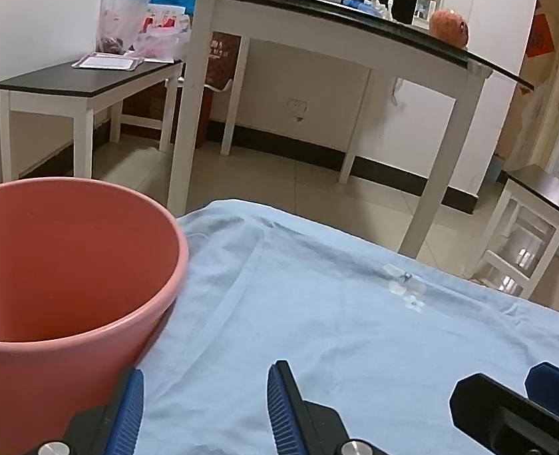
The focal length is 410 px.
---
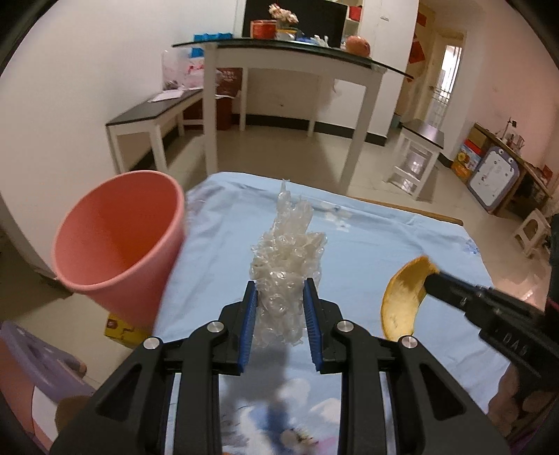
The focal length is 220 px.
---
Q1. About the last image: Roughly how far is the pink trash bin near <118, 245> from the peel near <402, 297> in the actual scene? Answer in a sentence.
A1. The vector from the pink trash bin near <118, 245> to the peel near <402, 297> has a length of 43.4 cm.

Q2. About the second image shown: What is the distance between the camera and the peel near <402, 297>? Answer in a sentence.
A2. The scene depth at the peel near <402, 297> is 14.3 cm.

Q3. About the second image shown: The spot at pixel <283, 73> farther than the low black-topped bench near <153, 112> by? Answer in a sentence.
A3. Depth-wise, the spot at pixel <283, 73> exceeds the low black-topped bench near <153, 112> by 71.4 cm.

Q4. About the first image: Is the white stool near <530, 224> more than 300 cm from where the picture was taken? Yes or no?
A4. No.

